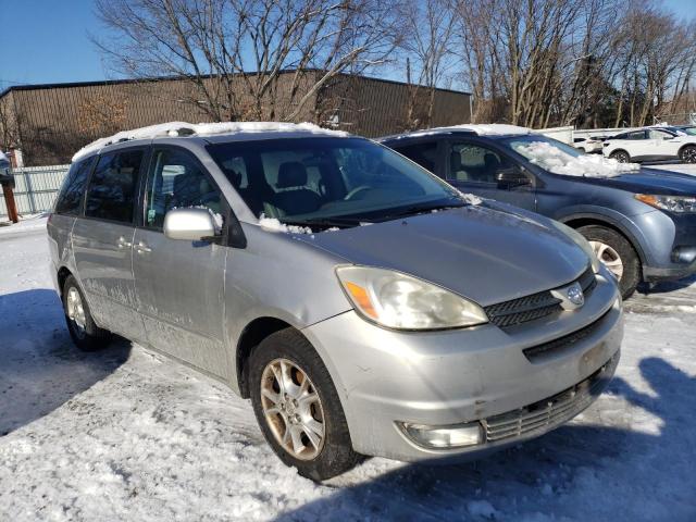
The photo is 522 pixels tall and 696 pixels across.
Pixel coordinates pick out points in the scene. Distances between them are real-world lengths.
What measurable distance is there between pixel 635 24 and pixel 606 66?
3396mm

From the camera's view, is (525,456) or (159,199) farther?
(159,199)

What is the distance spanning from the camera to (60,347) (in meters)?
5.13

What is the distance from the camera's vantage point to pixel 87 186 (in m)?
4.58

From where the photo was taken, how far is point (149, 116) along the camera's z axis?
3039cm

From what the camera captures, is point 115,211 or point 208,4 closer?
point 115,211

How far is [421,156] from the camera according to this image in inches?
255

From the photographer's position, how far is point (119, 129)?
93.6 feet

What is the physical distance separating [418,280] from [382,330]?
0.89 feet

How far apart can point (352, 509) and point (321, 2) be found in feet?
70.1

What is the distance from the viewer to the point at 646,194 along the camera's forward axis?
4.98 meters

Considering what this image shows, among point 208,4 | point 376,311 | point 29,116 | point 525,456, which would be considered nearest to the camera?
point 376,311

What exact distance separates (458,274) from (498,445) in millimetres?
716

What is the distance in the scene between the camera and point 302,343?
2553 millimetres

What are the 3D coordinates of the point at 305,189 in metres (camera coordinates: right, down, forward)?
(-0.25, -0.41, 3.30)

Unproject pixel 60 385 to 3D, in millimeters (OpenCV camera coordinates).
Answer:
(-2134, 924, 4246)

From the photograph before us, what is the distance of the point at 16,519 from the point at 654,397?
3386 mm

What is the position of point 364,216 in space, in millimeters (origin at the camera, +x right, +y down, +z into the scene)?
(90, -236, 3066)

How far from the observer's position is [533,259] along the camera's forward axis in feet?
8.81

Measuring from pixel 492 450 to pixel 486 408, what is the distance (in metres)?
0.20

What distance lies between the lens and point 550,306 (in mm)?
2506

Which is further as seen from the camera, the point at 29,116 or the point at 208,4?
the point at 29,116

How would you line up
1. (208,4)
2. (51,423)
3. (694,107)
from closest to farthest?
(51,423)
(208,4)
(694,107)
